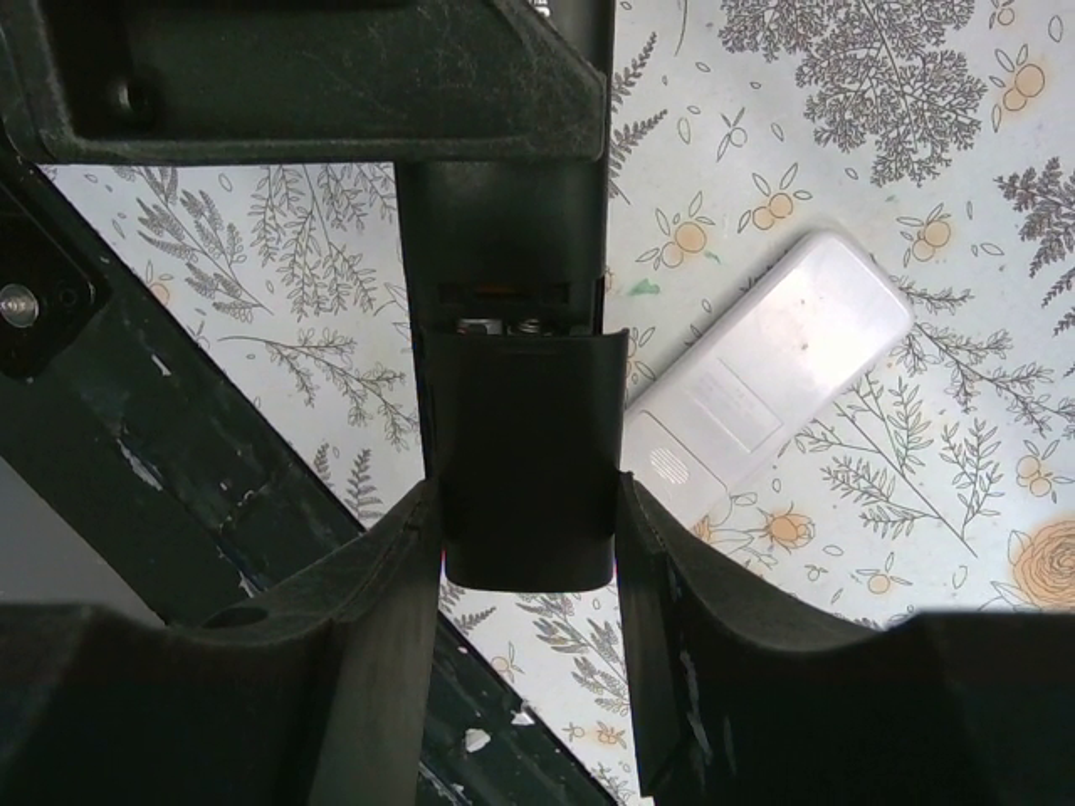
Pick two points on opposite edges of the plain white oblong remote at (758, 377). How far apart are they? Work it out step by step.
Physical size ≈ 5.2 cm
Edges: (711, 327), (802, 423)
Apparent size = sqrt((802 - 711)^2 + (423 - 327)^2) = 132 px
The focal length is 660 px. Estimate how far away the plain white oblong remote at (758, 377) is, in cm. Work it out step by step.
Distance from the camera = focal length * physical size / apparent size = 660 * 5.2 / 132 = 26.0 cm
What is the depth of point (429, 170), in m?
0.118
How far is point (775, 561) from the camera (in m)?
0.293
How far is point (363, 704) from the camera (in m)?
0.072
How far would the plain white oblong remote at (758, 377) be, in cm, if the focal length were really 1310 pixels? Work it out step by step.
Distance from the camera = focal length * physical size / apparent size = 1310 * 5.2 / 132 = 51.6 cm
